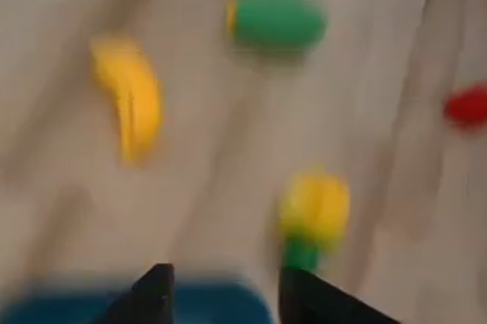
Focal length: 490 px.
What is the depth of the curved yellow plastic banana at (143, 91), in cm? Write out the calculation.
Actual size ≈ 3.3 cm
Edge pixels: (115, 101), (159, 87)
Apparent size = √((159 - 115)² + (101 - 87)²) = 46 px
Distance from the camera = focal length · actual size / apparent size = 490 · 3.3 / 46 = 35.2 cm
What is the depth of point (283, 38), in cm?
41.5
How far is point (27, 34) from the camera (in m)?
0.391
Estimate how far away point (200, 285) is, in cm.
29.3
